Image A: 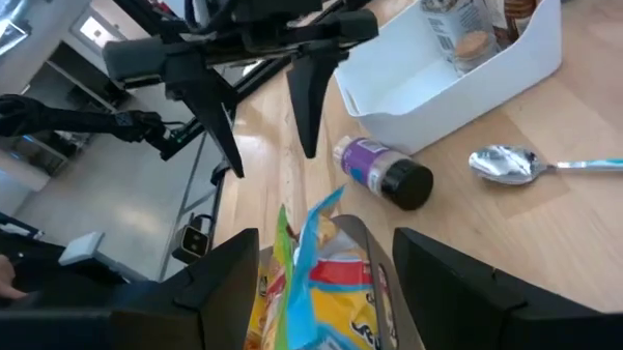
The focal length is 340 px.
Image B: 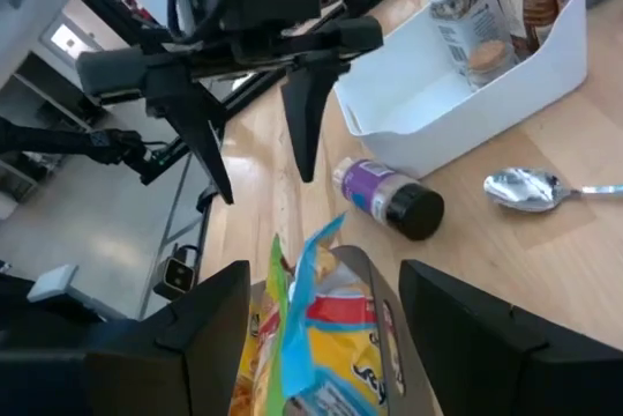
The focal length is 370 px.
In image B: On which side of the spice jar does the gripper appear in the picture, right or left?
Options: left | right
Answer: left
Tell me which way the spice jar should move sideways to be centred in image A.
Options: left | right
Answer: left
